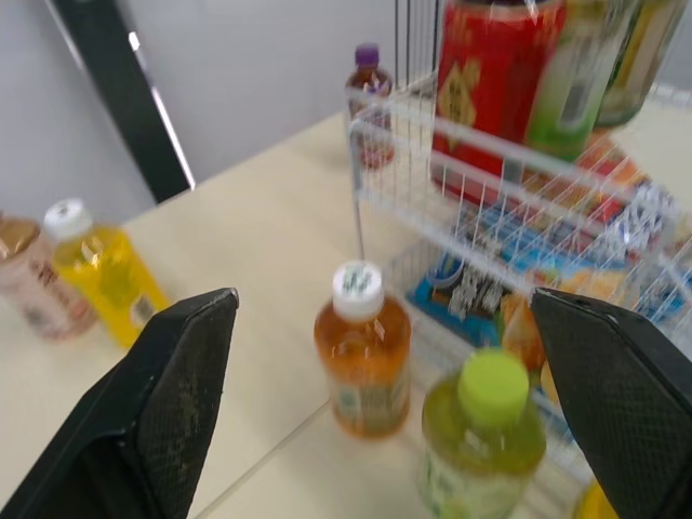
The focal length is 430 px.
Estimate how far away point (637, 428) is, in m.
0.067
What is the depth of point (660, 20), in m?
0.260
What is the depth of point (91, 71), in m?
0.654
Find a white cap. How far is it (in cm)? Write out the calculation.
Pixel: (357, 285)
Edge pixels: (358, 262), (358, 320)
Size in the image = 320 - 262 = 58 px
True size ≈ 3.4 cm
Distance = focal length * true size / size in the image = 430 * 3.4 / 58 = 25.2 cm
